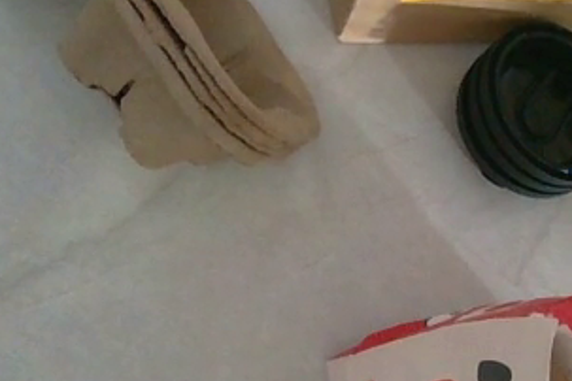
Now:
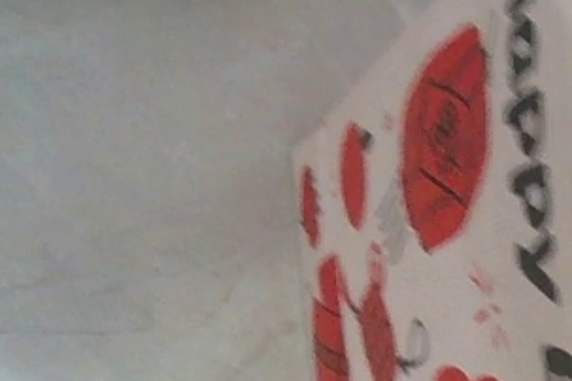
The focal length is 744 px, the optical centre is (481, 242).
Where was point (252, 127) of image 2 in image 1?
[288, 344]
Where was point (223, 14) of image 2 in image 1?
[259, 238]
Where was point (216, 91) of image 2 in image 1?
[253, 314]
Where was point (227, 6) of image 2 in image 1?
[262, 231]
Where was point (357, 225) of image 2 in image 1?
out of view
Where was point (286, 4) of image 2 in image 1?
[317, 221]
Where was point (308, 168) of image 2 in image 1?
out of view
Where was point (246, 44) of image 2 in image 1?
[280, 264]
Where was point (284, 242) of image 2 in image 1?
out of view
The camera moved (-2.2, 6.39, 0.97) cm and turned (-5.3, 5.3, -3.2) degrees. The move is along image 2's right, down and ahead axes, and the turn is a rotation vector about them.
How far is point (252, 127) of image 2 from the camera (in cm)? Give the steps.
Match in image 1: (288, 344)
Lens distortion: small
With the camera's turn undone = (288, 344) rotated by (5.3, -5.3, 3.2) degrees = (211, 263)
Shift in y = 263 - 127 = 136 px
Pixels from centre = 263 - 242 = 21 px
Depth = (focal length * move down - pixels from centre * move ahead) / shift = (744 * 6.39 - 21 * 0.97) / 136 = (4754.16 - 20.37) / 136 = 4733.79 / 136 = 34.8 cm
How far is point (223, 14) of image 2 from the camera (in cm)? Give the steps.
Match in image 1: (259, 238)
Lens distortion: small
With the camera's turn undone = (259, 238) rotated by (5.3, -5.3, 3.2) degrees = (183, 153)
Shift in y = 153 - 14 = 139 px
Pixels from centre = 153 - 242 = -89 px
Depth = (focal length * move down - pixels from centre * move ahead) / shift = (744 * 6.39 - (-89) * 0.97) / 139 = (4754.16 - (-86.33)) / 139 = 4840.49 / 139 = 34.8 cm
